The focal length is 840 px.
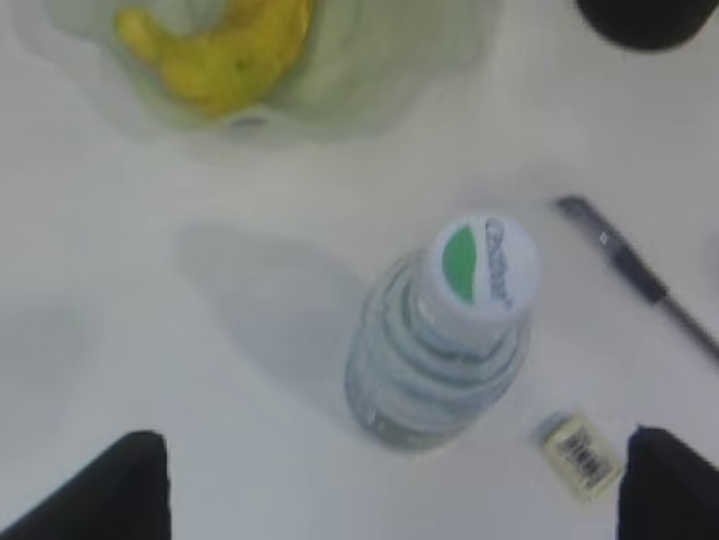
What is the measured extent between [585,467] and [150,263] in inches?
8.64

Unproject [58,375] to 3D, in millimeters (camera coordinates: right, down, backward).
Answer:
(-131, 46, -372)

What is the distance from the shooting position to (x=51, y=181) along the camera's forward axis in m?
0.401

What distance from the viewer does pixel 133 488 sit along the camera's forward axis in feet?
0.339

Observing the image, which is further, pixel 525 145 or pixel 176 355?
pixel 525 145

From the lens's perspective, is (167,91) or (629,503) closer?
(629,503)

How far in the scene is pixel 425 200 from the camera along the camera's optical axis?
1.359 feet

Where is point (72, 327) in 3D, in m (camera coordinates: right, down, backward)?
(-0.128, 0.026, -0.379)

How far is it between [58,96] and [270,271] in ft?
0.448

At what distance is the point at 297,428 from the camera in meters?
0.373

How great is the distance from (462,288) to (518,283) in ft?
0.047

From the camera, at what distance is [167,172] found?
16.03 inches

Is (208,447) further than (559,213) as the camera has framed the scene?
No

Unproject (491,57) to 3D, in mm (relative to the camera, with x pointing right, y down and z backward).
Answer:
(70, -113, -443)

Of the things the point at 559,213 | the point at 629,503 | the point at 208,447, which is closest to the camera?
the point at 629,503

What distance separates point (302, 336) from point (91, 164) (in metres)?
0.131

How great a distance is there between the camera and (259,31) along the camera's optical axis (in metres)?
0.383

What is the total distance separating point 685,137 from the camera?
1.436 ft

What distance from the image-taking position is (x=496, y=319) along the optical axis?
0.698 ft

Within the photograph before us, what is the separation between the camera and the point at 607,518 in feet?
1.220

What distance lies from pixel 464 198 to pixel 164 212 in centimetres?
14.6

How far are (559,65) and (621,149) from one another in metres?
0.056

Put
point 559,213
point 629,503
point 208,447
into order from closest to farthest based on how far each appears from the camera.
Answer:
1. point 629,503
2. point 208,447
3. point 559,213
